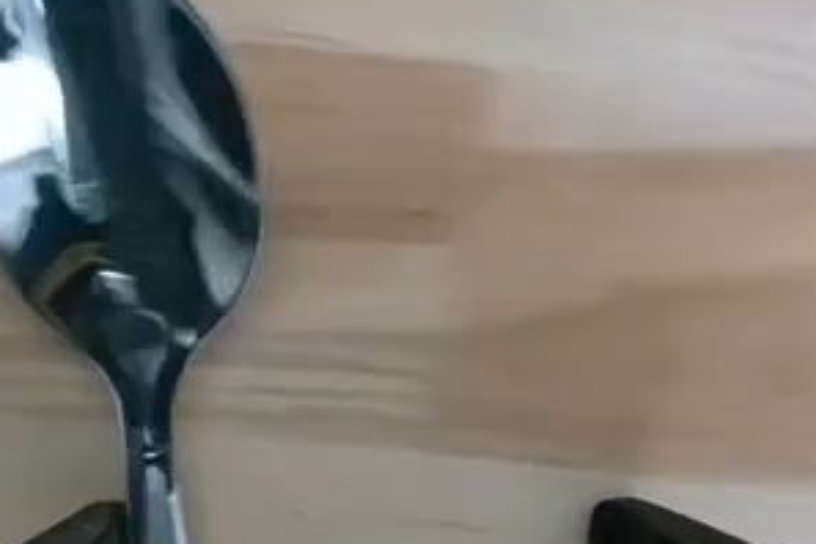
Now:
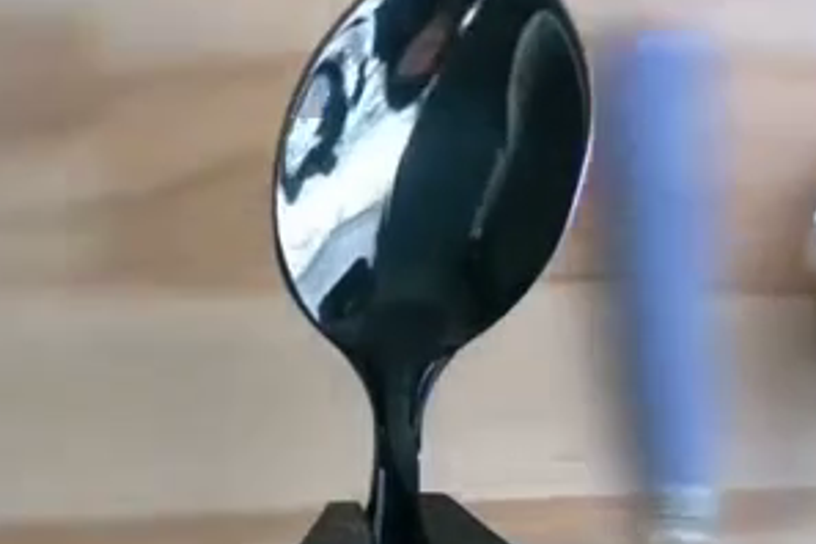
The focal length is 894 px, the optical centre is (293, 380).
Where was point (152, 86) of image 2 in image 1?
[561, 191]
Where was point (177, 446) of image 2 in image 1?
out of view
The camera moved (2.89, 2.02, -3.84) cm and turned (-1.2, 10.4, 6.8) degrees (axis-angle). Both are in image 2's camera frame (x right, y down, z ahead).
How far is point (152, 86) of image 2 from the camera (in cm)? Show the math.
Same point in image 1: (561, 191)
Lens distortion: small
Corrected for the turn = (561, 191) rotated by (1.2, -10.4, -6.8) degrees = (368, 158)
Parallax in x = 368 − 152 = 216 px
Pixels from centre = 368 − 293 = 75 px
Depth = (focal length × move right − pixels from centre × move ahead) / parallax = (894 × 2.89 − 75 × (-3.84)) / 216 = (2583.66 − (-288)) / 216 = 2871.66 / 216 = 13.3 cm
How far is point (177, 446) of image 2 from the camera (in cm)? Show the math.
Same point in image 1: out of view, so can't triangulate
Estimated depth ≈ 15.9 cm
